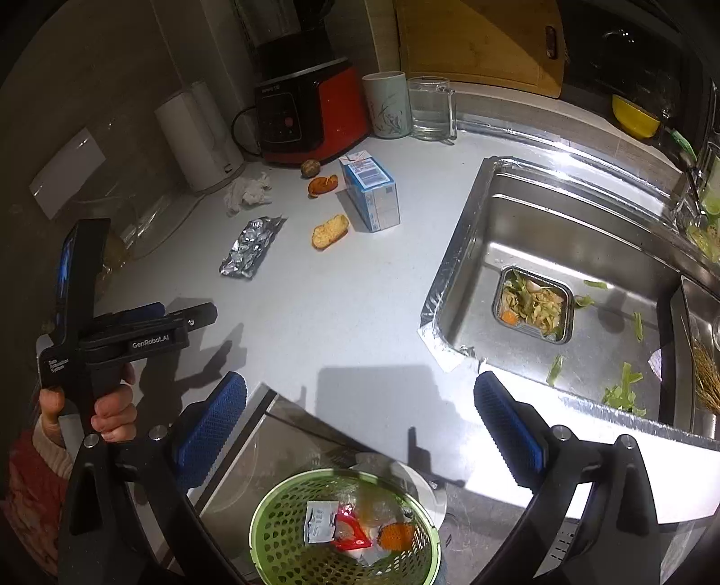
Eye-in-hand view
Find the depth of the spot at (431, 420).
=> 205 millimeters.
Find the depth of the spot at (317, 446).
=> 250 millimeters.
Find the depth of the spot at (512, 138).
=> 435 millimeters.
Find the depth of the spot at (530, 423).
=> 71 millimeters.
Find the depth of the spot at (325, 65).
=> 369 millimeters.
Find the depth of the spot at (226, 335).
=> 293 millimeters.
